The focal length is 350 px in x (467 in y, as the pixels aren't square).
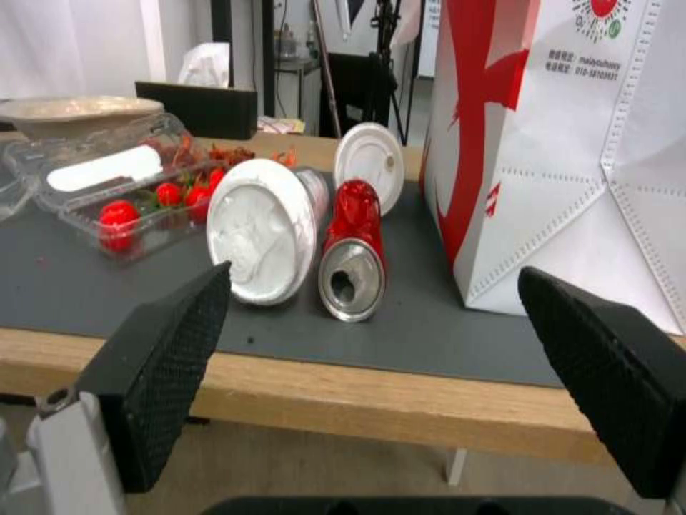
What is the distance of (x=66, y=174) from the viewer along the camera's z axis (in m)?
0.39

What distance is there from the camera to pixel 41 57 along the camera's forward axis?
796 millimetres

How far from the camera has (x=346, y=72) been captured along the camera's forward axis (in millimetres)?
2659

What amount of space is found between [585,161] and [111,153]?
0.53 m

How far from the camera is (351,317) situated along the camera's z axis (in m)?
0.29

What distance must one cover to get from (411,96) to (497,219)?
2454mm

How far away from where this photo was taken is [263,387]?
0.755ft

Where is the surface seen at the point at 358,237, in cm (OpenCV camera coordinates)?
(1.1, -1.2, 27.4)

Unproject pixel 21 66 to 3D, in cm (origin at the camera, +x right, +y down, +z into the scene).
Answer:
(-74.9, -33.3, 80.4)

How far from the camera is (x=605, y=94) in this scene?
0.26 metres

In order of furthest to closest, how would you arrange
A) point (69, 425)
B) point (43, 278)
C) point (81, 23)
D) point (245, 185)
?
point (81, 23), point (43, 278), point (245, 185), point (69, 425)

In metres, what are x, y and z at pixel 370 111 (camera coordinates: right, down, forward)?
(0.158, -0.672, 2.132)

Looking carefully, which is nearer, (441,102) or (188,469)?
(441,102)

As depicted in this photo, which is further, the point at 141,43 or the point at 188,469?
the point at 188,469

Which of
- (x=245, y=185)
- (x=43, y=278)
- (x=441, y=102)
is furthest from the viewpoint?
(x=441, y=102)

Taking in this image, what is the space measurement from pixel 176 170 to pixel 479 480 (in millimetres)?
1029

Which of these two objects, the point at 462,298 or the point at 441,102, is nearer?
the point at 462,298

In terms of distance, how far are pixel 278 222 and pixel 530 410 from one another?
0.655 feet

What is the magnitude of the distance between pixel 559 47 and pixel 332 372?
0.23m

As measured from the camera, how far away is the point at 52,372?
232mm

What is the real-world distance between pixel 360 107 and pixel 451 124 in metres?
2.46

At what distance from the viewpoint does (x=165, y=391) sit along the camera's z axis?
0.251 ft

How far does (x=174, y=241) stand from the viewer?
36.7 centimetres
